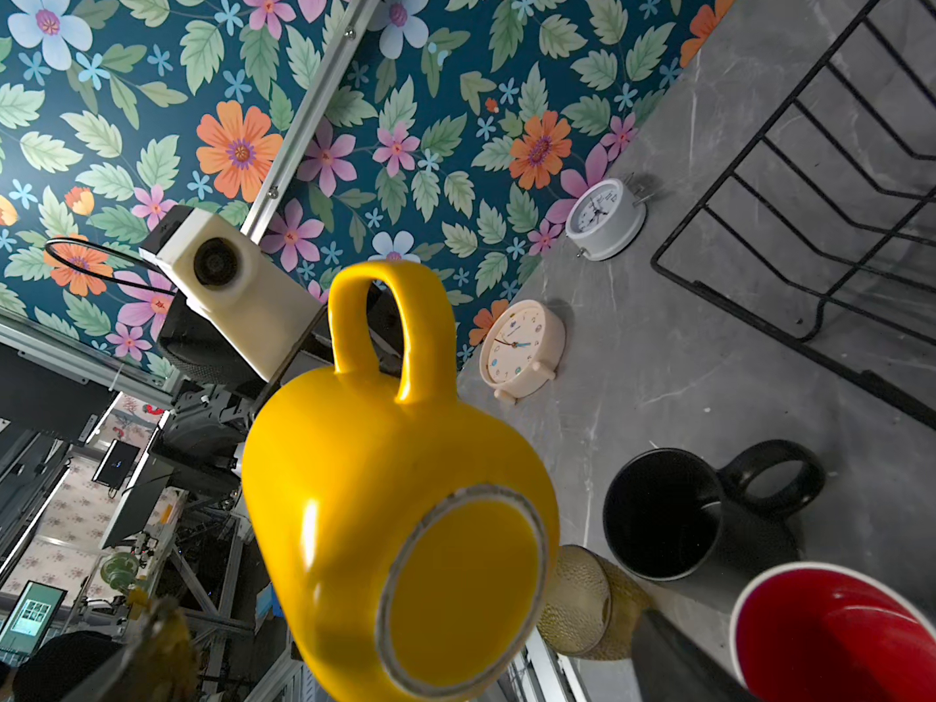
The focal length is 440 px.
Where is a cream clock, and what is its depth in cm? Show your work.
Pixel: (520, 351)
Opposite edges: (489, 384), (557, 317)
Size in the image = √((557 − 489)² + (384 − 317)²) = 95 px
Physical size ≈ 12.0 cm
Distance from the camera = focal length × physical size / size in the image = 440 × 12.0 / 95 = 55.6 cm
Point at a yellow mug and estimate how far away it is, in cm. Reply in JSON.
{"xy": [402, 504], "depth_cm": 9.8}
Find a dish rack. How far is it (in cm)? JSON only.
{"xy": [854, 224], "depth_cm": 34.0}
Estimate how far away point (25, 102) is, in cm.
56.4
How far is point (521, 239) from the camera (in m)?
0.748
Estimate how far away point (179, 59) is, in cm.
56.7
